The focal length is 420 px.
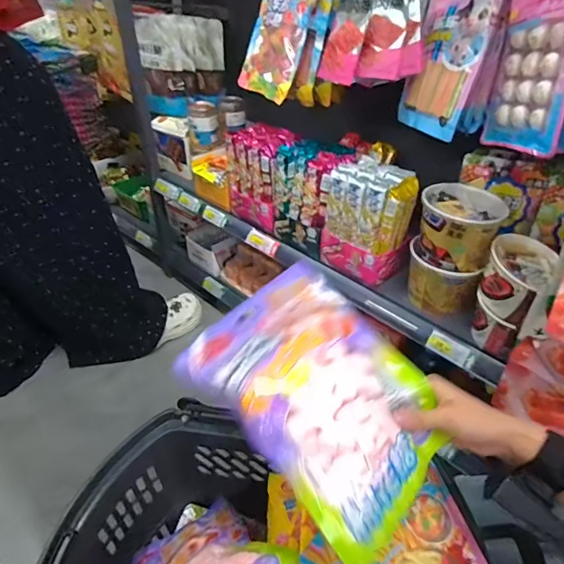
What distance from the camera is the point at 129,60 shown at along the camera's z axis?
1253 mm

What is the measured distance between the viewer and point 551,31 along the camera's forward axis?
63.9 cm

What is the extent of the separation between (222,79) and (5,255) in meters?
0.82

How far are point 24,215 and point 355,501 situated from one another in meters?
0.90

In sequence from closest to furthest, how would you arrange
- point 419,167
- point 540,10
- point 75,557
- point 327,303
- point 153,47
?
point 327,303, point 75,557, point 540,10, point 419,167, point 153,47

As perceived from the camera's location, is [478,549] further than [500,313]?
No

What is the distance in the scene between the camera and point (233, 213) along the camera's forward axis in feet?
3.66

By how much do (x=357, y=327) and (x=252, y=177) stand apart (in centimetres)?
67.5

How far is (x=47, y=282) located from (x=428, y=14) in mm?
1019

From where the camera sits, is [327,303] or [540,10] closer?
[327,303]

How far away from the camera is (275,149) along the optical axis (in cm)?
95.1

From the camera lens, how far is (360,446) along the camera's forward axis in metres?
0.36

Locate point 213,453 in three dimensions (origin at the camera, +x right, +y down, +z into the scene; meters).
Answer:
(-0.105, 0.264, 0.660)

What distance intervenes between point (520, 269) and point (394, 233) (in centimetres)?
24.2

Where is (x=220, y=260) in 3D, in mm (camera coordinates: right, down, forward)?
(-190, -67, 1340)

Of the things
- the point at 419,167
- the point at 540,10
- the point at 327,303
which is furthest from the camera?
the point at 419,167

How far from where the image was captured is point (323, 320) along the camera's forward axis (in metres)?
0.44

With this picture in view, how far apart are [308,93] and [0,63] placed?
56.9 centimetres

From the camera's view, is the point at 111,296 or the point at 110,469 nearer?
the point at 110,469

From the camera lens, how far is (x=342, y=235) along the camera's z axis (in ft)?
2.89

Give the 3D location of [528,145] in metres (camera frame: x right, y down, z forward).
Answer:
(0.424, -0.235, 0.700)

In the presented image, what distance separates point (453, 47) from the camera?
2.471 feet

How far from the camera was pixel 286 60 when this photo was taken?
2.886 ft
